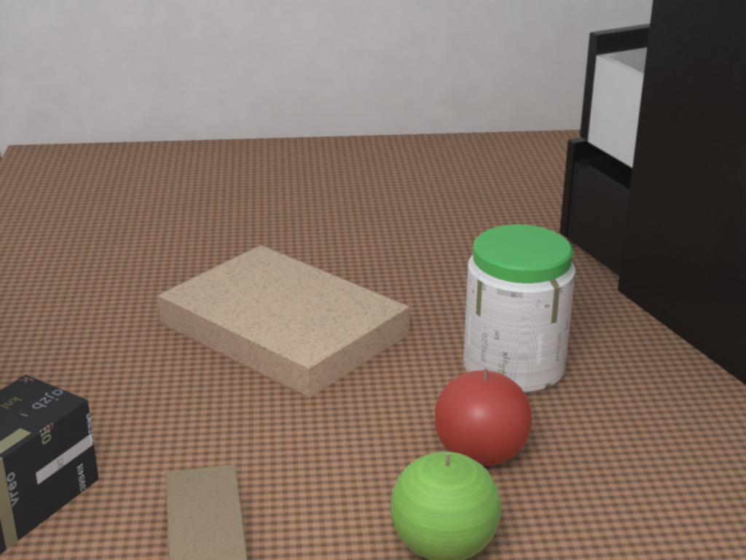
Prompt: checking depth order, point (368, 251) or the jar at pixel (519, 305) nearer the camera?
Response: jar at pixel (519, 305)

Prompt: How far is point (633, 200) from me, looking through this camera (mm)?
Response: 1085

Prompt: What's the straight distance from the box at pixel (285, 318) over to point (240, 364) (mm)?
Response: 58

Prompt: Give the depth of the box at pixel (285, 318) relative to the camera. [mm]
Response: 1029

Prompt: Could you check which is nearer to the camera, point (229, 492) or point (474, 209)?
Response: point (229, 492)

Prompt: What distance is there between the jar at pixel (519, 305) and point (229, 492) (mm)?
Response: 282

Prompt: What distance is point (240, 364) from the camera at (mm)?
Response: 1018

